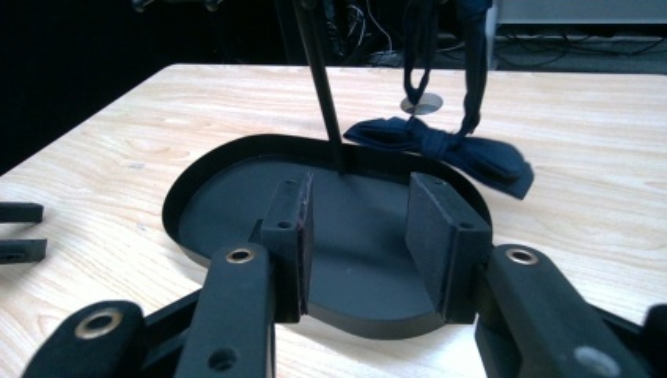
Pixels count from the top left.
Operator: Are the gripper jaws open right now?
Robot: Yes, there's a clear gap between the two jaws.
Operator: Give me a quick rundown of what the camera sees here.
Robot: Two dark gripper jaws are open in the foreground over a light wood-grain tabletop. Beyond them is a black oval tray-like base with a thin post rising from it, and a navy bow tie hangs near its back right edge. The background is dark, with some loose cables visible.
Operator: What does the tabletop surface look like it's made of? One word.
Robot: Wood
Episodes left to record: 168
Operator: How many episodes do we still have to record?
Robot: There are 168 episodes left to record.
Operator: How far away from the viewer does the point at (590, 60) sit? Measure in centimetres.
Robot: 145.7 centimetres
Operator: Figure out whether the point at (524, 93) or the point at (644, 62) is nearer the camera.
Robot: the point at (524, 93)
Operator: Ranking the point at (307, 51) and the tray at (236, 196) by distance from the camera, which comes out farther?
Robot: the tray at (236, 196)
